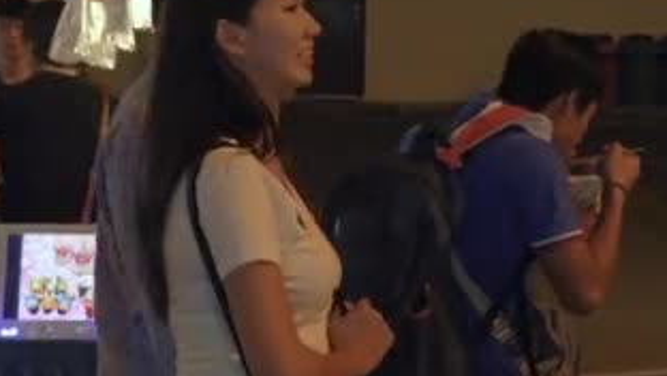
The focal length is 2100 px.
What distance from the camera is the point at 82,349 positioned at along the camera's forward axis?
5555mm

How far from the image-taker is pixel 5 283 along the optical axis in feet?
18.6

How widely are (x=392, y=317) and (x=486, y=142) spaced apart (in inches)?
21.6

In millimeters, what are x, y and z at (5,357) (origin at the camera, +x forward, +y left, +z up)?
(5555, 864, -448)

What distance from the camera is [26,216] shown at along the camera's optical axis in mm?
7500

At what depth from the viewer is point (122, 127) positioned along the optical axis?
3650 millimetres

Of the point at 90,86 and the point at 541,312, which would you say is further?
the point at 90,86

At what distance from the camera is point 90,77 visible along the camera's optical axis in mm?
7827

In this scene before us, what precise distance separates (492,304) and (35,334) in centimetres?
168

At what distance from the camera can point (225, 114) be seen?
10.5 feet

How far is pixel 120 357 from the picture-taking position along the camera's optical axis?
146 inches

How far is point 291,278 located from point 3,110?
4.52 metres

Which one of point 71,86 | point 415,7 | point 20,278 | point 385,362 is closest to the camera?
point 385,362

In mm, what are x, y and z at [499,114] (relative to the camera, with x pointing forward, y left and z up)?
(4431, -350, 156)

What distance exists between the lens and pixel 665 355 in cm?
1160

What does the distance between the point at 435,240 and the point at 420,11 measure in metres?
27.7

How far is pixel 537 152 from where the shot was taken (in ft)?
14.2

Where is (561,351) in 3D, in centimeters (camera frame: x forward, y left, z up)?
(456, -49, -36)

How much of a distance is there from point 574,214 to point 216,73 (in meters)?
1.36

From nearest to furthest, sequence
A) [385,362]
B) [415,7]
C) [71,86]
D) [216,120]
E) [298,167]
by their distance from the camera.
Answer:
[216,120], [385,362], [71,86], [298,167], [415,7]

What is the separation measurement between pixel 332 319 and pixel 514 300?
3.85 ft

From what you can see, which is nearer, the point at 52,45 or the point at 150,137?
the point at 150,137

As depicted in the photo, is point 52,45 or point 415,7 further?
point 415,7
